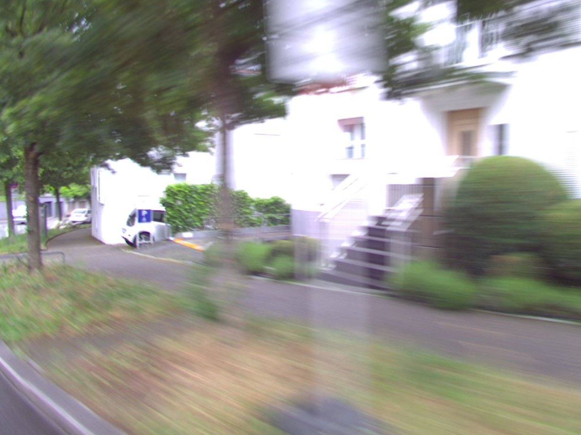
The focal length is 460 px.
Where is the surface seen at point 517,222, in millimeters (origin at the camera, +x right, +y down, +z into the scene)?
(2970, 59, 5874)

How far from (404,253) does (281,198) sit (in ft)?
33.3

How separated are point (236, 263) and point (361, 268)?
3258mm

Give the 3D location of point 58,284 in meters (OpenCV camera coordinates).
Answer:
(-4.08, 1.16, 8.63)

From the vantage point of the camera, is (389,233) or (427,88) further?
(389,233)

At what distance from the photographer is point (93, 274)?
10143 mm

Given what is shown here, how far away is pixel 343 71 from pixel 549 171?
5.03m

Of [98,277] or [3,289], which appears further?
[98,277]

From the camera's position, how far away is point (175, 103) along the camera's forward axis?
256 inches

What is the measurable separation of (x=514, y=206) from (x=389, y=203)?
3.55 metres

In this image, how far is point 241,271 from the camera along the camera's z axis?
9.50m

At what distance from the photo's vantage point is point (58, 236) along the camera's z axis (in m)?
27.6

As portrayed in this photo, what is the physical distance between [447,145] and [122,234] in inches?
450

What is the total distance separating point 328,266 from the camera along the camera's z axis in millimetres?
8378

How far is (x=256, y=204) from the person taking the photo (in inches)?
669

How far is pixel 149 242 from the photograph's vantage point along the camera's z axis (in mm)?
16320

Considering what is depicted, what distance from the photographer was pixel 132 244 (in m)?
16.9

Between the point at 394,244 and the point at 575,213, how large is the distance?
3.11 m

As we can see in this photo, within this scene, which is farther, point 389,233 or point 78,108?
point 389,233

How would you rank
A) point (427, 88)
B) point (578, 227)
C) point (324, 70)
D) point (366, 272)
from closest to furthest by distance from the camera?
point (324, 70) < point (427, 88) < point (578, 227) < point (366, 272)

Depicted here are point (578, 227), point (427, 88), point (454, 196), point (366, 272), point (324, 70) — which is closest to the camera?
point (324, 70)

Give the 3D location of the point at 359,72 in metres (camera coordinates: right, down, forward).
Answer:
(0.35, -0.71, 2.29)

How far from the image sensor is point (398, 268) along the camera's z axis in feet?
24.4
